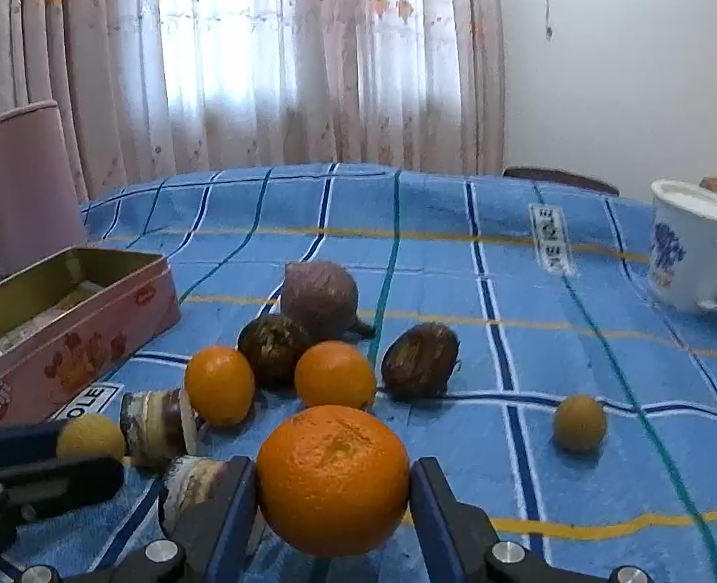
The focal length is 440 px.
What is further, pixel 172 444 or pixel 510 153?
pixel 510 153

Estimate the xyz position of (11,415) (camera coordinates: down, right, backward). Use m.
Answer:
(0.059, -0.187, -0.171)

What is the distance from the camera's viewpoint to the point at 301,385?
19.4 cm

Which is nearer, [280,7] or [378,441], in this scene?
[378,441]

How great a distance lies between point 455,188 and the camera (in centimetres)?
43.6

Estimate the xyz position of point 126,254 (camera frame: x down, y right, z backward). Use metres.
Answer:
(-0.034, -0.180, -0.304)

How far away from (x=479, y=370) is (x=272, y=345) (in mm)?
112

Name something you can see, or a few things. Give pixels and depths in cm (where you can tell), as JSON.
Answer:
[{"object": "open pink tin", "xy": [43, 322]}, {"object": "purple fruit", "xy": [318, 299], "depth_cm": 23.8}, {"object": "pink jug", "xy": [5, 188], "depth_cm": 39.3}]

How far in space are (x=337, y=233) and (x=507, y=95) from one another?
237.7 centimetres

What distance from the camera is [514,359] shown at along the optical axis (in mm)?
236

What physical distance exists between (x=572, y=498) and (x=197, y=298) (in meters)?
0.287

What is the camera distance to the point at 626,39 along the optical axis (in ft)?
5.672

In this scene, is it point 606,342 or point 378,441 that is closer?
point 378,441

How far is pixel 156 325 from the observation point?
272mm

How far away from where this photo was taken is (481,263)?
14.74 inches

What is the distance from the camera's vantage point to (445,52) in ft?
6.233

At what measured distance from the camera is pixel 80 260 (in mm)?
339

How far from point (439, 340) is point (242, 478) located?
0.126m
